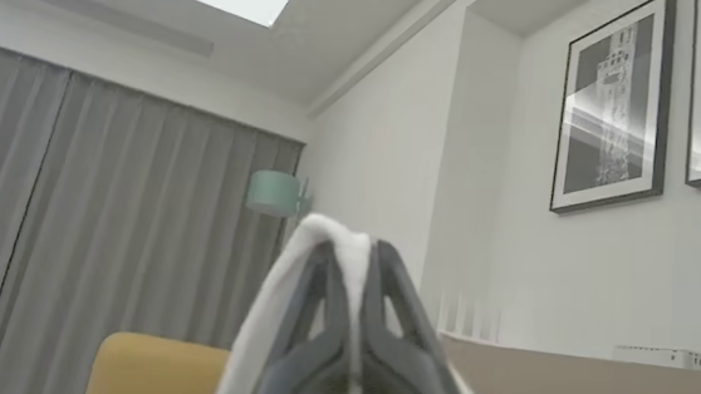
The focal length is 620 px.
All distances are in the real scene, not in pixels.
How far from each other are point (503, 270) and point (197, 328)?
7.221 feet

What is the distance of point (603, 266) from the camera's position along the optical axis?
69.55 inches

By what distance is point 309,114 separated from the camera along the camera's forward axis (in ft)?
13.772

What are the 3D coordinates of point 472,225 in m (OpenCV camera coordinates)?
(0.450, 0.104, 2.263)

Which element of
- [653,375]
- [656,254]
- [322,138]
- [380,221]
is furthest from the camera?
[322,138]

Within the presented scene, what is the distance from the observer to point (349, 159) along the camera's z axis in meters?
3.242

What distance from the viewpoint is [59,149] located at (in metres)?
3.592

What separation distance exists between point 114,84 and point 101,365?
1.782 metres

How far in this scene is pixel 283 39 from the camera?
3.451m

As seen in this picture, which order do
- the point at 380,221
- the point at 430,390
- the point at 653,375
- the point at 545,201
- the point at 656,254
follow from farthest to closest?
the point at 380,221 → the point at 545,201 → the point at 656,254 → the point at 653,375 → the point at 430,390

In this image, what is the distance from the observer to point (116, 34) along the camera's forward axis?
12.382ft

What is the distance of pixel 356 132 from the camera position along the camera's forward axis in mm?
3280

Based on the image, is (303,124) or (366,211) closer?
(366,211)

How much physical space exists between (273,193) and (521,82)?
1.584m

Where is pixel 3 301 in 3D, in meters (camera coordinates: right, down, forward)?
(-1.924, 0.582, 3.358)

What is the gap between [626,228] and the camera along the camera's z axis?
1.725 m

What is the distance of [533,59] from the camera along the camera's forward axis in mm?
2408

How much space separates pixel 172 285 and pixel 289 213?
34.67 inches

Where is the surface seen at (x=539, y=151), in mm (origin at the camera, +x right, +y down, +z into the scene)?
(676, -164, 2204)

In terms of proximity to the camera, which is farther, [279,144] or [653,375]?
[279,144]

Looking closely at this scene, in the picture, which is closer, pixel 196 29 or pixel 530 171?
pixel 530 171

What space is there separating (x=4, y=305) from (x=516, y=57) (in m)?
2.970

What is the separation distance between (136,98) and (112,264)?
1038 millimetres
